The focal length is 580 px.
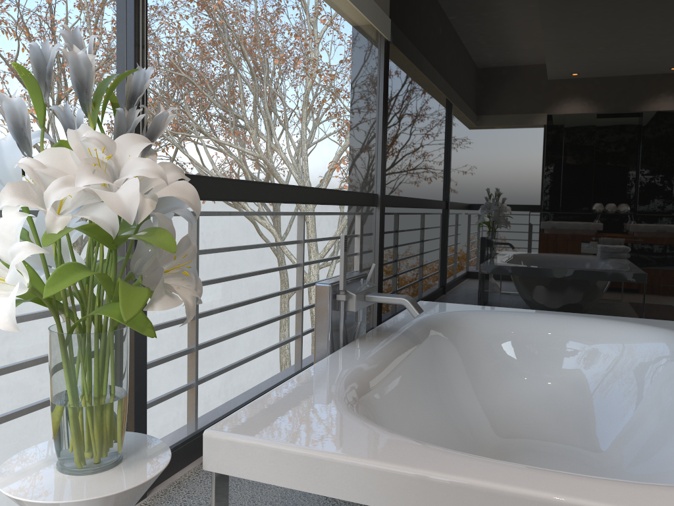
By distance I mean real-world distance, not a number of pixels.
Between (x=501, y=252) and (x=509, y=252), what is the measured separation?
0.16 ft

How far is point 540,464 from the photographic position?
2196 mm

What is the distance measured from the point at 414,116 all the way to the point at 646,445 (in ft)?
8.86

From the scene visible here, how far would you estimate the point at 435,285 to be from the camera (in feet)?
13.7

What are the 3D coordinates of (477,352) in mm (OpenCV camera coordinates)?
(632, 472, 2626)

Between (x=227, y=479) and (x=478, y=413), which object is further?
(x=478, y=413)

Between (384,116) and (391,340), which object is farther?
(384,116)

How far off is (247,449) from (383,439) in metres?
0.27

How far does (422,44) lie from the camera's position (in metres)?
4.12

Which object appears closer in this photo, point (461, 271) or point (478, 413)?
point (478, 413)

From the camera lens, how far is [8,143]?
1.00m

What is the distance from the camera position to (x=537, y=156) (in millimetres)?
3885

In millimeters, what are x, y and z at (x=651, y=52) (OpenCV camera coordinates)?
(1949, -1204, 3612)

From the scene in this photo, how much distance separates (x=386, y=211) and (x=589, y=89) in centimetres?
156

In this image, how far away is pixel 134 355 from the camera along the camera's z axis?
185 cm

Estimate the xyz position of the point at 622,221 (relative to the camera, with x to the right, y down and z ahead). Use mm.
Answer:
(1819, -162, 3721)

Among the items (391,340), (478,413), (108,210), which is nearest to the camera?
(108,210)

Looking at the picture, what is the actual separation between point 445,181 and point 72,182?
3.42 metres

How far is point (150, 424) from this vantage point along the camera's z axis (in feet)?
9.04

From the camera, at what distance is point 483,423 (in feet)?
7.97

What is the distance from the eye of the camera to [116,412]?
3.53ft

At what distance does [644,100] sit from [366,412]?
10.2 ft

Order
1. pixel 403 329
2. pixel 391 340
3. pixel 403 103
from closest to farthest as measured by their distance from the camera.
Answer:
pixel 391 340, pixel 403 329, pixel 403 103
